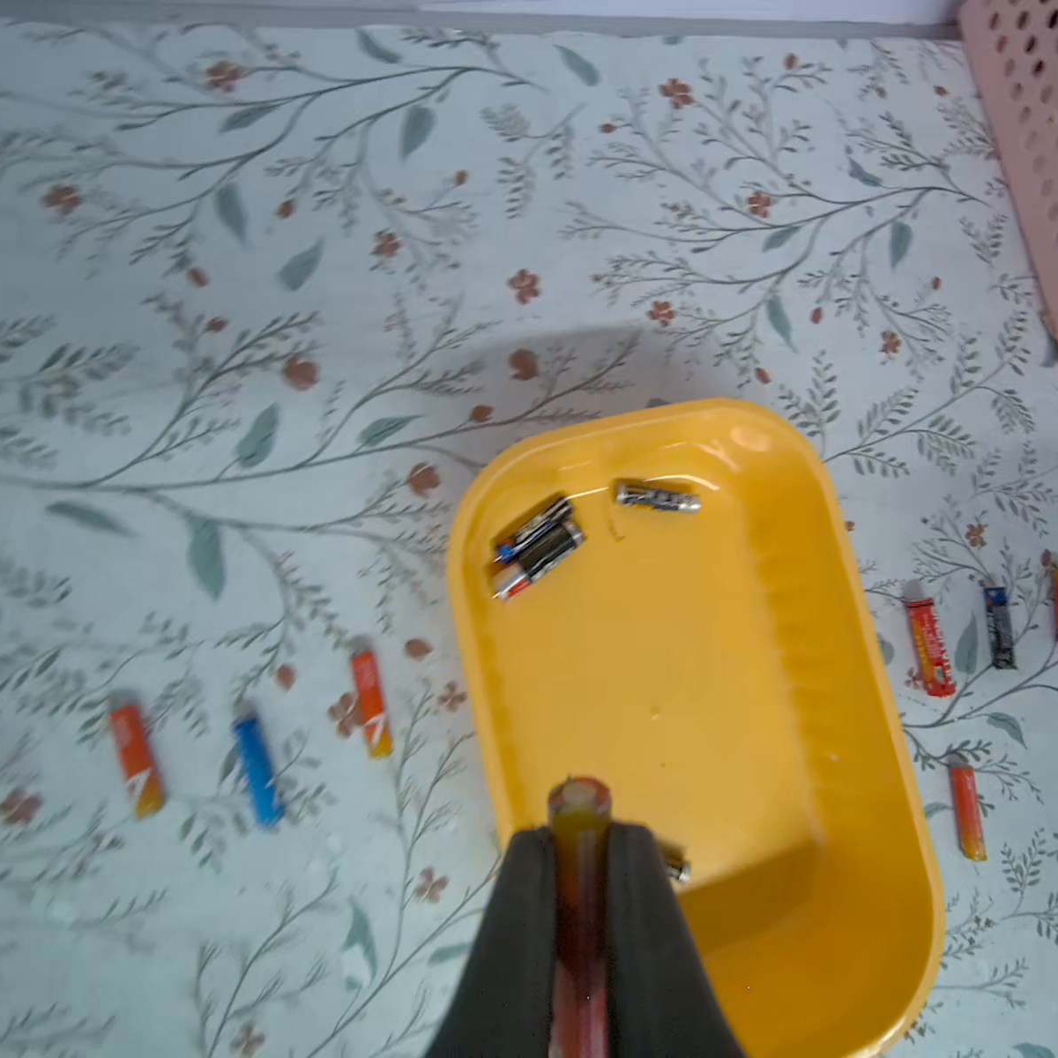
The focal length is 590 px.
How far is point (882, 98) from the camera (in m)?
0.349
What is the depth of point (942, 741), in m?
0.305
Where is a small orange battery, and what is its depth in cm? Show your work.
Location: (145, 791)
Edges: (120, 701), (152, 813)
Size in pixels = sqrt((152 - 120)**2 + (813 - 701)**2) = 116 px
Actual size ~ 4.5 cm
Distance from the camera = focal length * actual size / size in pixels = 590 * 4.5 / 116 = 22.9 cm
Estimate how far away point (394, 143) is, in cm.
29.5
